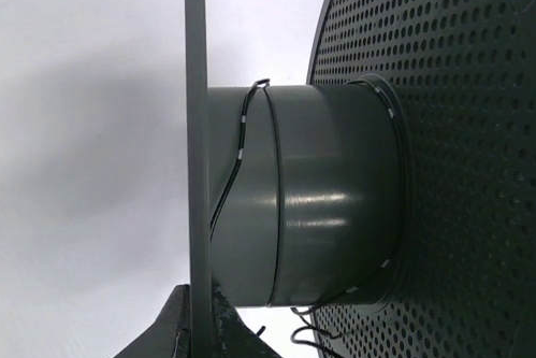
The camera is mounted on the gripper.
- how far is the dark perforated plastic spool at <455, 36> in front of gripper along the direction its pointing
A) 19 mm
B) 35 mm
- B
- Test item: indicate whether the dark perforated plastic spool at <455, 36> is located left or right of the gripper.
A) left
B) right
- B
